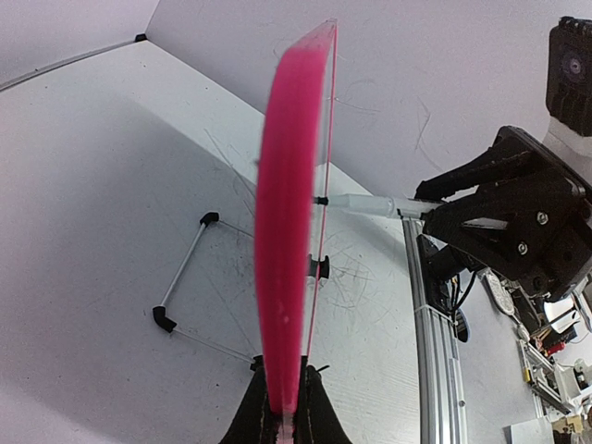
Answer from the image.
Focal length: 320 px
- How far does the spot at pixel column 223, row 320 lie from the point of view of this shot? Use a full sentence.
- The depth of the spot at pixel column 223, row 320 is 29.7 centimetres.
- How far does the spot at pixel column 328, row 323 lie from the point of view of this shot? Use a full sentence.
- The depth of the spot at pixel column 328, row 323 is 37.1 centimetres.
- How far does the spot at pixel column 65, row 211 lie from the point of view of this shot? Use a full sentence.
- The depth of the spot at pixel column 65, row 211 is 26.1 centimetres.
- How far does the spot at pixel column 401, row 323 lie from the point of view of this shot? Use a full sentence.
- The depth of the spot at pixel column 401, row 323 is 45.5 centimetres.
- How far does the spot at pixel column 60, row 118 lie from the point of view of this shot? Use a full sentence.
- The depth of the spot at pixel column 60, row 118 is 32.2 centimetres.
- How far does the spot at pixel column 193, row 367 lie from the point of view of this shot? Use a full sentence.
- The depth of the spot at pixel column 193, row 367 is 24.7 centimetres.
